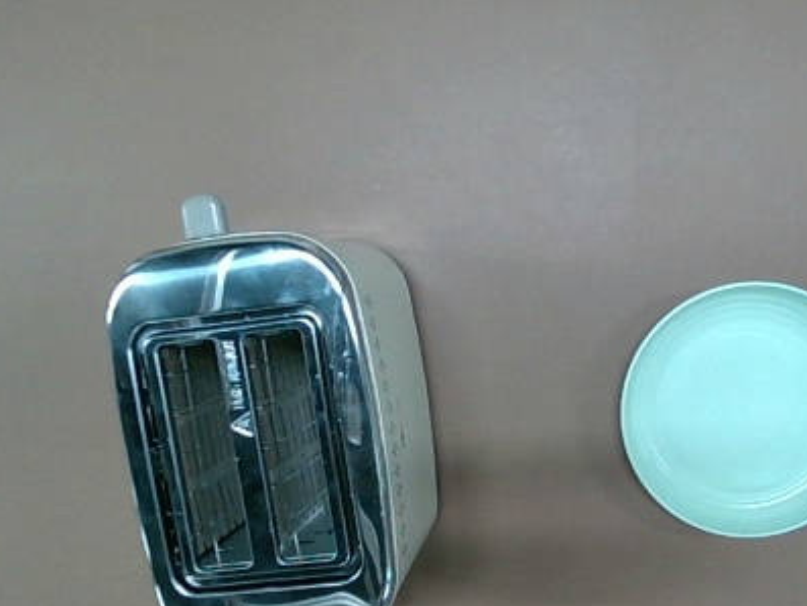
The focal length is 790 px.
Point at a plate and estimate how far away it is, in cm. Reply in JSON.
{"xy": [751, 411], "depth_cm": 61.6}
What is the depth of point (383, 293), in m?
0.52
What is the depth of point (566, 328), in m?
0.62
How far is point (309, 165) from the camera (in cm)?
61.4
